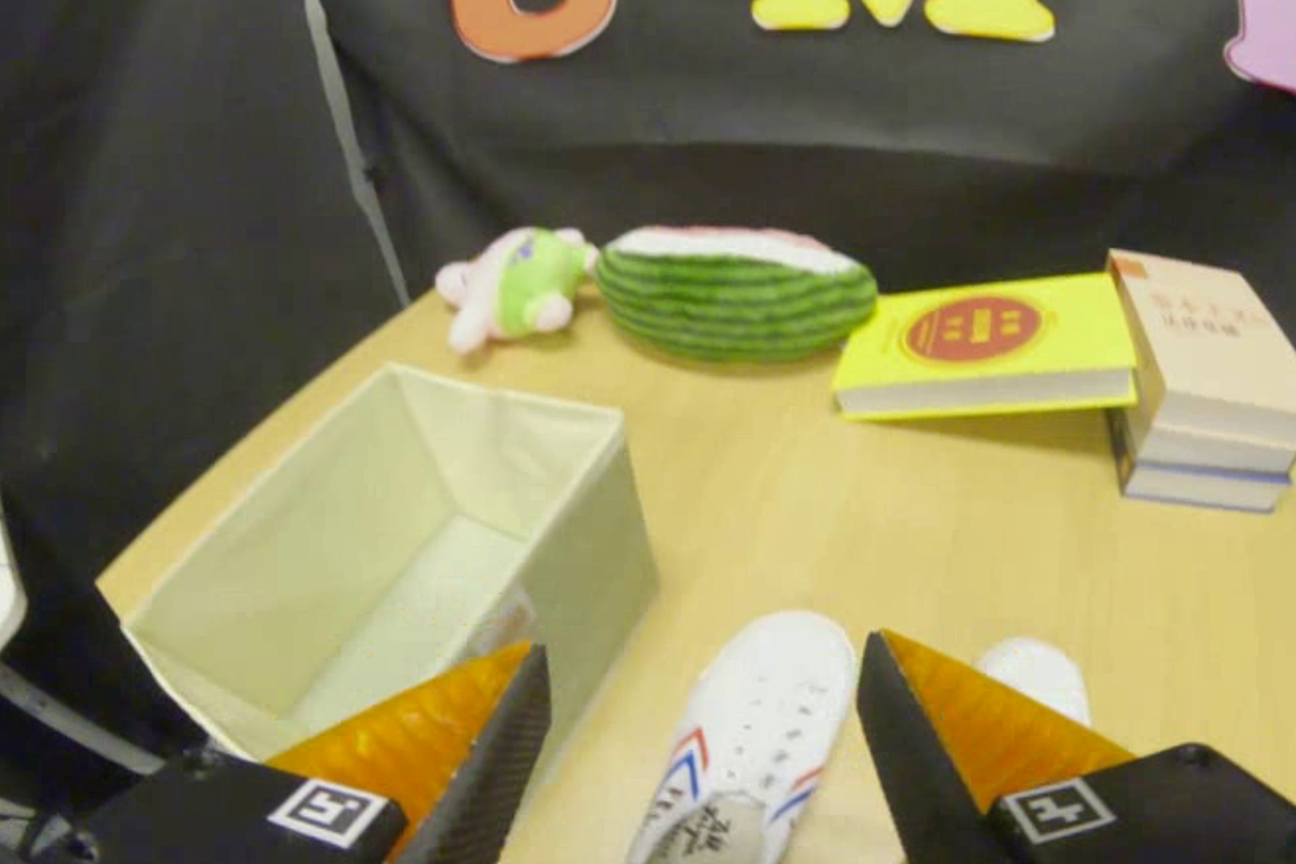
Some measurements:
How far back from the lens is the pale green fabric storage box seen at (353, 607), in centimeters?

Approximately 41.4 centimeters.

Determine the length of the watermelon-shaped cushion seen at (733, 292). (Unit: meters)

Approximately 0.284 meters.

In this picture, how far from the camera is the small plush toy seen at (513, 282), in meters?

Approximately 0.684 meters.

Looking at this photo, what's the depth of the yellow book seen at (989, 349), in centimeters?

Approximately 52.1 centimeters.

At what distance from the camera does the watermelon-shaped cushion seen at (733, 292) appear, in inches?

Approximately 23.0 inches.

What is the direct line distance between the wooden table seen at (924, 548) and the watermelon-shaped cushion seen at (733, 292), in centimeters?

Approximately 31.0 centimeters.

